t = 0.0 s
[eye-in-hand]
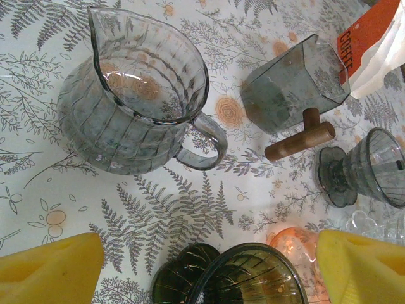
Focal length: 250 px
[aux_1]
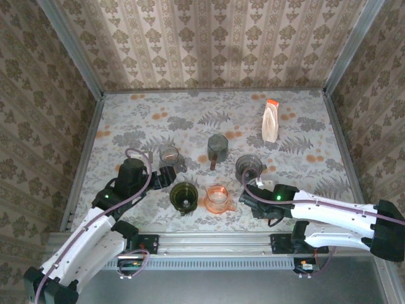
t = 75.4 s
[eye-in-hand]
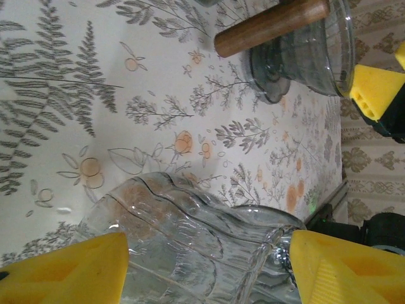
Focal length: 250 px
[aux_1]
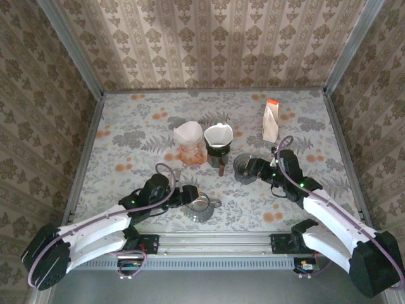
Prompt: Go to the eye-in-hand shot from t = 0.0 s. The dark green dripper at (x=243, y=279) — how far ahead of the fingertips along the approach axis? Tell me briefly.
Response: 70 millimeters ahead.

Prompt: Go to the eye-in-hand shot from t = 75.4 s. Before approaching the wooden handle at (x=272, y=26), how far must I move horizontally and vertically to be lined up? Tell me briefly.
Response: Move the gripper 43 millimeters right and 76 millimeters up.

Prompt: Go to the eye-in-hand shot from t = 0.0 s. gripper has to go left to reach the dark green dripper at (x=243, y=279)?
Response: no

